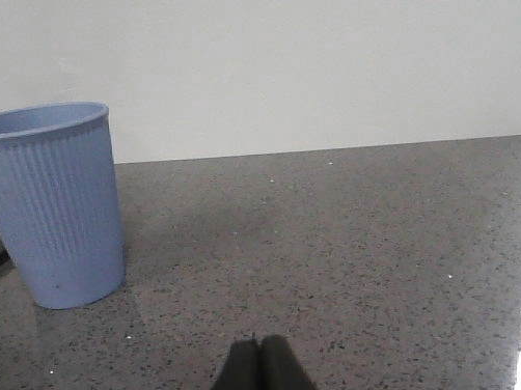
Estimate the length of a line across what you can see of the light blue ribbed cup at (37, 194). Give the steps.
True size ≈ 12.4 cm
Edges: (25, 108), (54, 308)
Size in pixels = √((54 − 25)² + (308 − 108)²) = 202 px
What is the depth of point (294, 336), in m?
0.257
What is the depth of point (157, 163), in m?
0.568
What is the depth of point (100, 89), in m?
0.548
